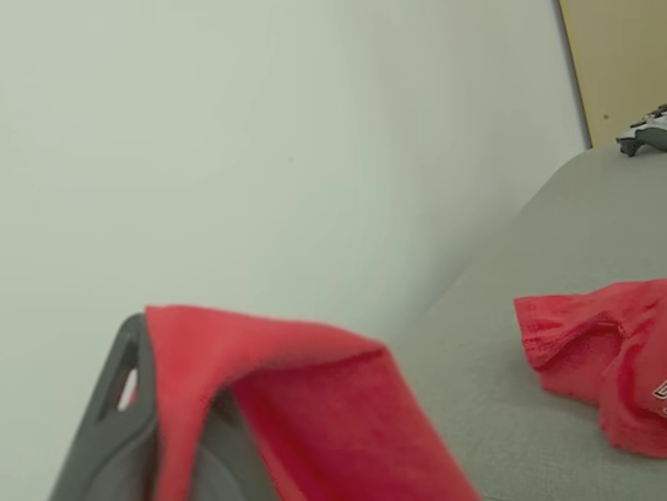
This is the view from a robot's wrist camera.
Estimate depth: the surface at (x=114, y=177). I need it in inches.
Roughly 30.8 in.
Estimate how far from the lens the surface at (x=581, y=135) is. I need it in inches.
77.1 in from the camera.
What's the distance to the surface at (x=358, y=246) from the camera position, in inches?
Maybe 46.0 in.
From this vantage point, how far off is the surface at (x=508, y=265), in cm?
The camera is 99.8 cm from the surface at (x=508, y=265).
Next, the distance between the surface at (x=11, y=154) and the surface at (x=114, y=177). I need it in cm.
Estimated: 14.7 cm.
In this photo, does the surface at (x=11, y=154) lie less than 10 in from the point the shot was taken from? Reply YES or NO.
NO
